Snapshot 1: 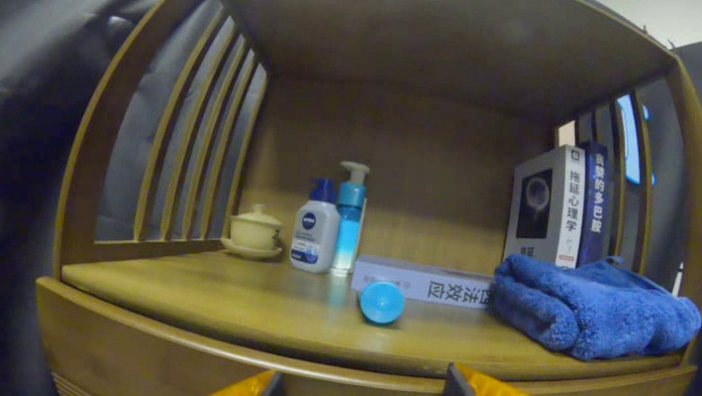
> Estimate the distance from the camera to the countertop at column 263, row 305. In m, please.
0.213 metres.
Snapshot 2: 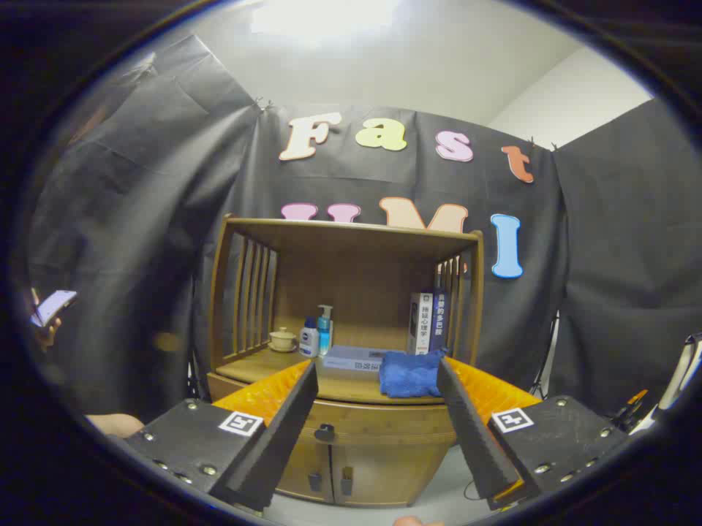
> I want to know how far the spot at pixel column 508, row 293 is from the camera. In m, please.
1.043 metres.
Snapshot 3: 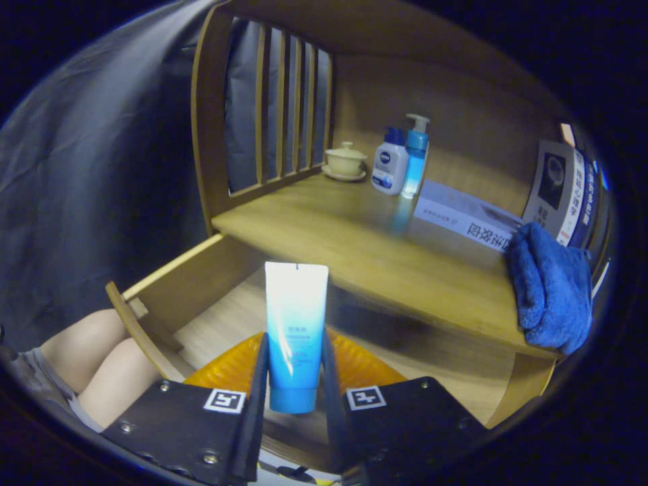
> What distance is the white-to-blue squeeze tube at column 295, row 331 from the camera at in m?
0.119 metres.
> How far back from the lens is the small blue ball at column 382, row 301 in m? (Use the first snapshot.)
0.213 metres.
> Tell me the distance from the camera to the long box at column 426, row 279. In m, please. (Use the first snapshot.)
0.337 metres.
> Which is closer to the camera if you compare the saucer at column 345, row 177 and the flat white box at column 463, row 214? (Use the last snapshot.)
The flat white box.
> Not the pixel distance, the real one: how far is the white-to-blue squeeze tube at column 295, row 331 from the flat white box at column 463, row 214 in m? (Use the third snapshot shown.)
0.273 metres.
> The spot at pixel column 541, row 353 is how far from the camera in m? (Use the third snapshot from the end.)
0.166 metres.
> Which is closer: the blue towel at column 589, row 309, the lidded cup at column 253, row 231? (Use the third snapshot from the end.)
The blue towel.
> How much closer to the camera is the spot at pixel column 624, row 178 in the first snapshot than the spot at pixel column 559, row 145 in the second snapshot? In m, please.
0.760 metres.
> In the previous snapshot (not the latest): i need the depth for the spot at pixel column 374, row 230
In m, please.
0.515 metres.
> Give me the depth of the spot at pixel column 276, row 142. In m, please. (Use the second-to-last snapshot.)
1.347 metres.
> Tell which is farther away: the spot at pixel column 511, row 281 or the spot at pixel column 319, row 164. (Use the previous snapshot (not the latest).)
The spot at pixel column 319, row 164.
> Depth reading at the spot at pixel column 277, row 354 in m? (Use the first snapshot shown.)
0.151 metres.
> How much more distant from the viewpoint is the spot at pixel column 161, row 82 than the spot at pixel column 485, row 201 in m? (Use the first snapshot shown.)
0.136 metres.
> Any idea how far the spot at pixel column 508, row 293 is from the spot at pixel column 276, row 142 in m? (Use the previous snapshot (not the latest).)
1.739 metres.
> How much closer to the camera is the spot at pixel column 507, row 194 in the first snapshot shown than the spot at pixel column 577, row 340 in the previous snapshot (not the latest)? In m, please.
0.214 metres.
